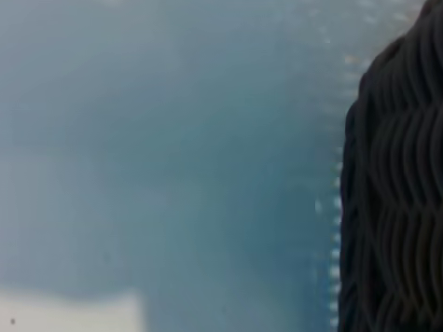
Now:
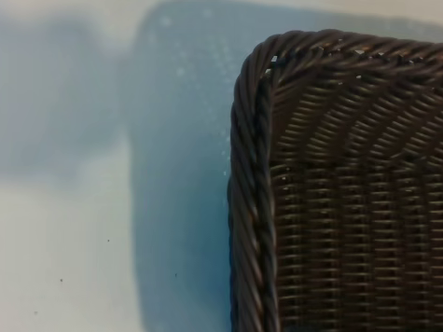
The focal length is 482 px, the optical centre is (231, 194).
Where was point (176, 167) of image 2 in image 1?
[236, 105]
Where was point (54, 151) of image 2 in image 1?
[15, 71]
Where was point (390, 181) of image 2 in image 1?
out of view
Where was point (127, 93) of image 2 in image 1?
out of view
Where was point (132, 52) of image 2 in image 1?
out of view
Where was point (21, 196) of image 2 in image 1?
out of view
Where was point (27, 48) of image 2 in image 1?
out of view
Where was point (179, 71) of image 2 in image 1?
out of view
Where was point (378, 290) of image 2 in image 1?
out of view
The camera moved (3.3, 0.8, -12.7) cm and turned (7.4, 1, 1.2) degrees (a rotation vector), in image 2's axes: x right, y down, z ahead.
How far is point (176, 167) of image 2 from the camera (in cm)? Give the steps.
Match in image 1: (236, 105)
Lens distortion: small
Corrected for the turn = (236, 105) rotated by (-7.4, -1, -1.2) degrees = (226, 168)
Shift in x = 226 - 176 = 50 px
Pixels from centre = 226 - 231 = -5 px
Depth = (focal length * move right - pixels from centre * move ahead) / shift = (482 * 3.3 - (-5) * (-12.7)) / 50 = (1590.6 - 63.5) / 50 = 1527.1 / 50 = 30.5 cm
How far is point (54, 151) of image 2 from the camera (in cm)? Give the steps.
Match in image 1: (15, 71)
Lens distortion: small
Corrected for the turn = (15, 71) rotated by (-7.4, -1, -1.2) degrees = (8, 139)
Shift in x = 8 - 54 = -46 px
Pixels from centre = 8 - 231 = -223 px
Depth = (focal length * move right - pixels from centre * move ahead) / shift = (482 * 3.3 - (-223) * (-12.7)) / (-46) = (1590.6 - 2832.1) / (-46) = -1241.5 / (-46) = 27.0 cm
